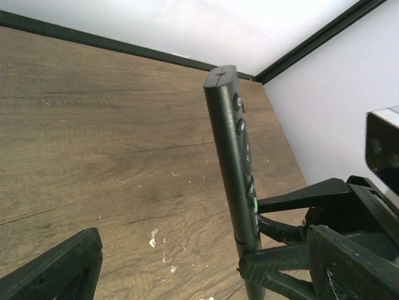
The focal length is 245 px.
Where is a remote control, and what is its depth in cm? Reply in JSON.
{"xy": [231, 155], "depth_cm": 11.0}
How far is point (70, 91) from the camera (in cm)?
30.5
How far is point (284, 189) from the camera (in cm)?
56.6
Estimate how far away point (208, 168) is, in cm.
42.1
